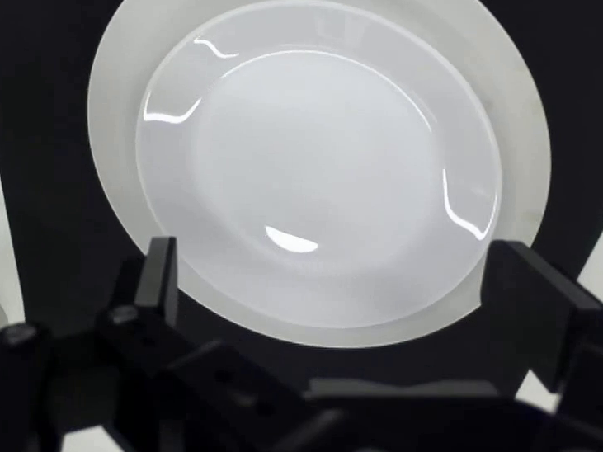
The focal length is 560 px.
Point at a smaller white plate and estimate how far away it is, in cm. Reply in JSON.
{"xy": [319, 161], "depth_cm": 30.0}
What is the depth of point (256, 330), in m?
0.36
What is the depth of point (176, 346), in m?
0.10
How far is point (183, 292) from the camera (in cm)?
36.6
